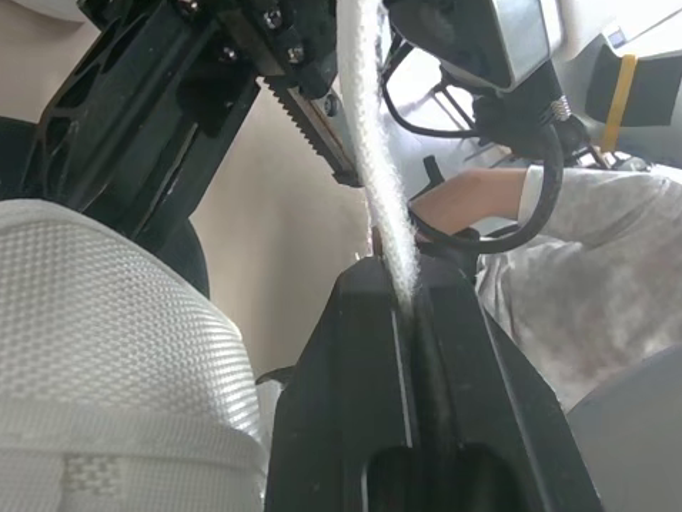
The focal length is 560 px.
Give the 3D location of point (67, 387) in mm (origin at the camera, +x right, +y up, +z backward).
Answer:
(-37, -18, -77)

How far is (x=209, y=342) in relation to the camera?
10.4cm

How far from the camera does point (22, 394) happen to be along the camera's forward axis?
7.3 centimetres

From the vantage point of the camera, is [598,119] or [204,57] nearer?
[204,57]

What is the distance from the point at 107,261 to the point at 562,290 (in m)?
0.931

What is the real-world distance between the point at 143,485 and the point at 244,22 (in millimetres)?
85

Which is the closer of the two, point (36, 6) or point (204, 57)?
point (204, 57)

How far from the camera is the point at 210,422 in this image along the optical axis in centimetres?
9.0

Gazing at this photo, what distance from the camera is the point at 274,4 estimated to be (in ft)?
0.365

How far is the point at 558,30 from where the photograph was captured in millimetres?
101

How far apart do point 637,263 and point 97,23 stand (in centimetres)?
89.4

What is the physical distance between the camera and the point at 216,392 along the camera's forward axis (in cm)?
9.8

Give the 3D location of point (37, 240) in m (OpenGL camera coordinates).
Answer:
(-0.047, 0.002, -0.087)

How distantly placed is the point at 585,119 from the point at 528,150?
152 mm

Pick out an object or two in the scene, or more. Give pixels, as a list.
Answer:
- white strap (365, 127)

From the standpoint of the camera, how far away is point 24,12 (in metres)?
0.169

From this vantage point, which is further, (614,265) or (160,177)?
(614,265)

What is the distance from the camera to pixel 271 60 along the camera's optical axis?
0.121m
